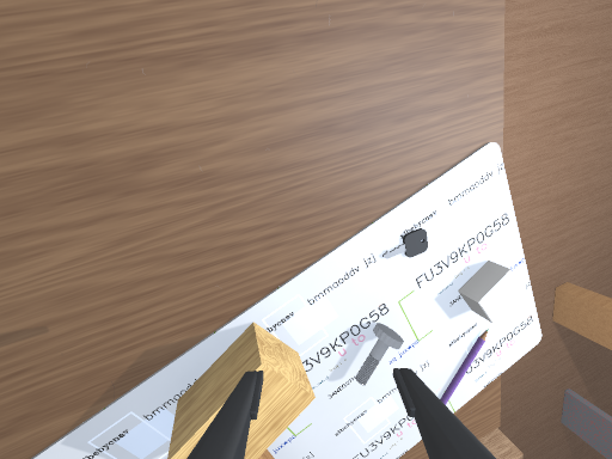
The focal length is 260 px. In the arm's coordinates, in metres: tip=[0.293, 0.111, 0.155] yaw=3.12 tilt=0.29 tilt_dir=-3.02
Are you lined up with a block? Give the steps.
Block: pixel (221, 379)
Spot straight below the gripper: (280, 275)
Offset right in the image ≈ -0.055 m
Offset up in the image ≈ -0.064 m
Image right, in the arm's axes = (cos(yaw), sin(yaw)) = (cos(3.12), sin(3.12)) = (-1.000, 0.022)
Image up, in the arm's axes = (-sin(yaw), cos(yaw)) = (-0.022, -1.000)
Move = offset right · image right + offset up · image up = -0.055 · (-1.000, 0.022) + (-0.064) · (-0.022, -1.000) = (0.056, 0.063) m
Goal = tip + move = (0.293, 0.111) + (0.056, 0.063) = (0.349, 0.174) m
Length of the move = √(0.056² + 0.063²) = 0.084 m
Lined up (within 0.02 m)? 0.084 ≥ 0.02, so no
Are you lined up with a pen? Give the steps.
Pen: pixel (464, 367)
Spot straight below the gripper: (280, 275)
Offset right in the image ≈ 0.219 m
Offset up in the image ≈ -0.152 m
Image right, in the arm's axes = (cos(yaw), sin(yaw)) = (cos(3.12), sin(3.12)) = (-1.000, 0.022)
Image up, in the arm's axes = (-sin(yaw), cos(yaw)) = (-0.022, -1.000)
Move = offset right · image right + offset up · image up = 0.219 · (-1.000, 0.022) + (-0.152) · (-0.022, -1.000) = (-0.216, 0.157) m
Goal = tip + move = (0.293, 0.111) + (-0.216, 0.157) = (0.077, 0.268) m
Length of the move = √((-0.216)² + 0.157²) = 0.267 m
Lined up (within 0.02 m)? 0.267 ≥ 0.02, so no
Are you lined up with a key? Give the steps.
Key: pixel (410, 244)
Spot straight below the gripper: (280, 275)
Offset right in the image ≈ 0.124 m
Offset up in the image ≈ 0.016 m
Image right, in the arm's axes = (cos(yaw), sin(yaw)) = (cos(3.12), sin(3.12)) = (-1.000, 0.022)
Image up, in the arm's axes = (-sin(yaw), cos(yaw)) = (-0.022, -1.000)
Move = offset right · image right + offset up · image up = 0.124 · (-1.000, 0.022) + 0.016 · (-0.022, -1.000) = (-0.124, -0.013) m
Goal = tip + move = (0.293, 0.111) + (-0.124, -0.013) = (0.169, 0.098) m
Length of the move = √((-0.124)² + (-0.013)²) = 0.125 m
Lined up (within 0.02 m)? 0.125 ≥ 0.02, so no
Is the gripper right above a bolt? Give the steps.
Bolt: pixel (378, 350)
Spot straight below the gripper: (280, 275)
Offset right in the image ≈ 0.088 m
Offset up in the image ≈ -0.083 m
Image right, in the arm's axes = (cos(yaw), sin(yaw)) = (cos(3.12), sin(3.12)) = (-1.000, 0.022)
Image up, in the arm's axes = (-sin(yaw), cos(yaw)) = (-0.022, -1.000)
Move = offset right · image right + offset up · image up = 0.088 · (-1.000, 0.022) + (-0.083) · (-0.022, -1.000) = (-0.086, 0.085) m
Goal = tip + move = (0.293, 0.111) + (-0.086, 0.085) = (0.207, 0.196) m
Length of the move = √((-0.086)² + 0.085²) = 0.121 m
Lined up (within 0.02 m)? 0.121 ≥ 0.02, so no
